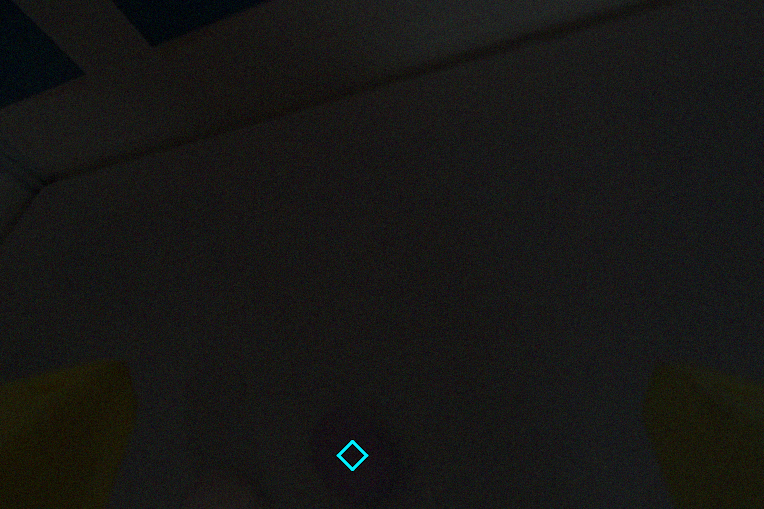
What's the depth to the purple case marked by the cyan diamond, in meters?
0.313 meters
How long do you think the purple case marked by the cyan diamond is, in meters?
0.063 meters
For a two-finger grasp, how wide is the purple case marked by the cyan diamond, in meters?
0.043 meters
